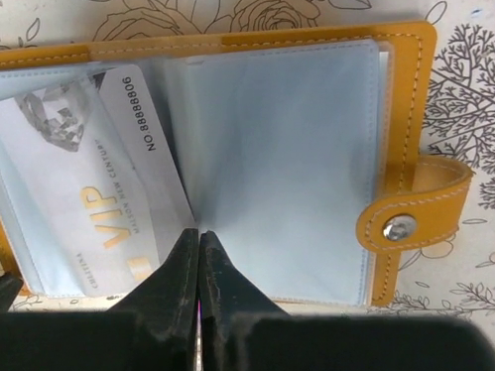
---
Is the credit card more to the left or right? left
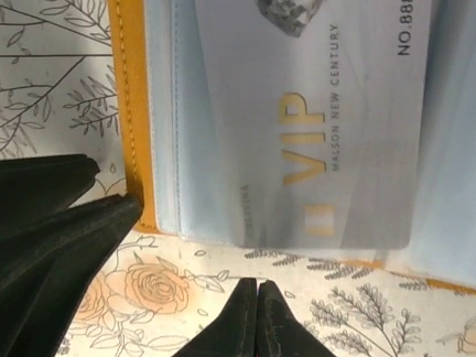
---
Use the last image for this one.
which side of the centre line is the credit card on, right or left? right
